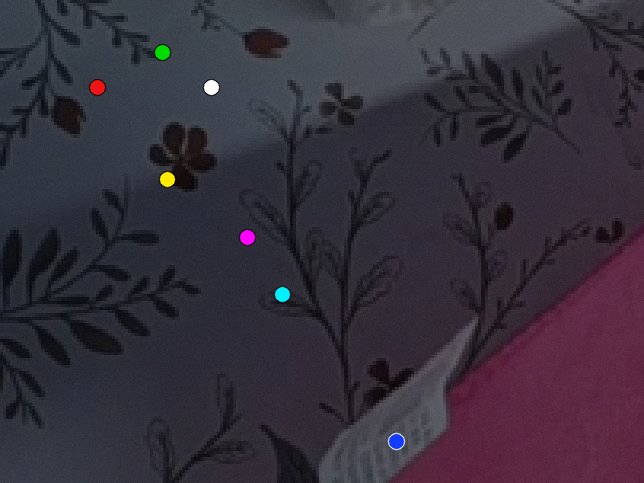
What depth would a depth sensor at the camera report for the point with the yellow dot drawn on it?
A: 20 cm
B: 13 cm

A

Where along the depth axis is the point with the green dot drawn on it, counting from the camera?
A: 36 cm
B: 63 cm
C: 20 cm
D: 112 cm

C

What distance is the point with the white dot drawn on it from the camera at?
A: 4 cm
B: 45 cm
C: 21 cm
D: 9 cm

C

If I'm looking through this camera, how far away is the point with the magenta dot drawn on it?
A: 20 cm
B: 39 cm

A

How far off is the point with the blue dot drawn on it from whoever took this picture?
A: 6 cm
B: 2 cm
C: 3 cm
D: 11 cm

D

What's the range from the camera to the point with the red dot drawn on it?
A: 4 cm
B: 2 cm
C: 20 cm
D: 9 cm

C

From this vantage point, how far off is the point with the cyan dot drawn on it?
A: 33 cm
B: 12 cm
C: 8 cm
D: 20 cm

D

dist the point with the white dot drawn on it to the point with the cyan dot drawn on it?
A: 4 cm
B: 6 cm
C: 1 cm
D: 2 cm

B

